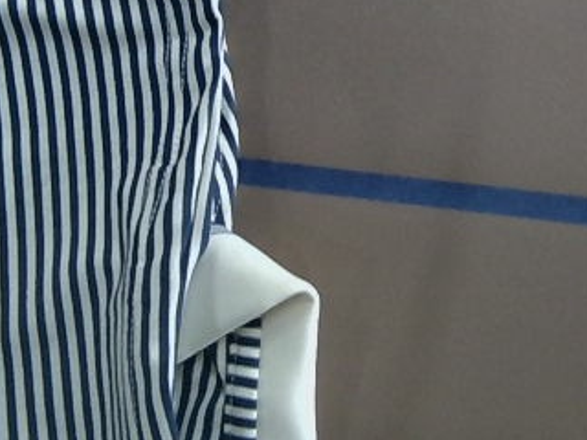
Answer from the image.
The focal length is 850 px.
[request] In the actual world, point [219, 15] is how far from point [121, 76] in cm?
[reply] about 3.9cm
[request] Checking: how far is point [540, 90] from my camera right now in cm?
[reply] about 29.4cm
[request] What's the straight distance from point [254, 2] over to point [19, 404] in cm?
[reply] about 15.8cm
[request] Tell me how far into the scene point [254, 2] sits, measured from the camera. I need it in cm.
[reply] about 29.6cm
